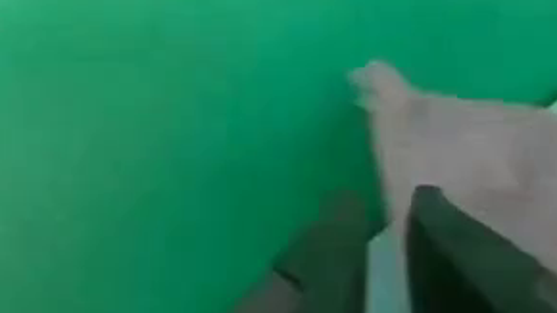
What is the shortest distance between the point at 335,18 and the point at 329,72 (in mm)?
18

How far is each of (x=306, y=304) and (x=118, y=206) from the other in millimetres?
144

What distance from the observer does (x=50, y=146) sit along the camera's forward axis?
18.7 cm

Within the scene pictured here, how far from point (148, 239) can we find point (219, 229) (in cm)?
2.3

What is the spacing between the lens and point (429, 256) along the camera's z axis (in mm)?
85

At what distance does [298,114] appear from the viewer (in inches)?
8.30

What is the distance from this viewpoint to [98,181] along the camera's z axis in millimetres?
195

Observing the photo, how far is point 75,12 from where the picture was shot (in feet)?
0.58

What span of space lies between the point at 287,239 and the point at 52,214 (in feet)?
0.26

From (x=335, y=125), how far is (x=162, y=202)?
0.06 m

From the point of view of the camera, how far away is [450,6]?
21.8 centimetres

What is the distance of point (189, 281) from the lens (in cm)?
21.7

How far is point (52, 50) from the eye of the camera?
0.18 m

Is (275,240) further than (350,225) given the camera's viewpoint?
Yes

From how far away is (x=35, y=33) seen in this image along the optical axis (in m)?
0.17

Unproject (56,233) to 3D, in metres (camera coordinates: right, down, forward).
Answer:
(-0.067, 0.023, 0.196)

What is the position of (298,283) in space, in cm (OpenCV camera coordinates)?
(0.2, 1.4, 7.0)

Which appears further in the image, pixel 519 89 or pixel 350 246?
pixel 519 89

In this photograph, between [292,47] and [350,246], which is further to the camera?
[292,47]

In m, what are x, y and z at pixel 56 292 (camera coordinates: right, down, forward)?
(-0.069, 0.042, 0.203)

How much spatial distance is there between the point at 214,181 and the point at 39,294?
0.06 metres
